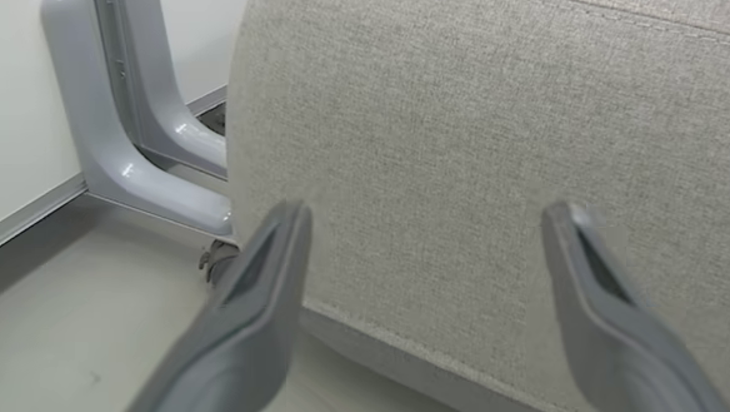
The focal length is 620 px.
[request] Which is farther away in this picture, the surface at (x=328, y=237) or the surface at (x=346, y=94)?
[reply] The surface at (x=328, y=237).
[request] Please tell me the depth of the surface at (x=170, y=190) as seen from the camera. (in centimetres)
[reply] Roughly 57.3 centimeters.
[request] Which one is closer to the lens, the surface at (x=479, y=213) or the surface at (x=726, y=266), in this image?
[reply] The surface at (x=726, y=266).
[request] I'd like the distance from the camera to the surface at (x=705, y=98). (in centimetres)
[reply] Roughly 22.5 centimeters.
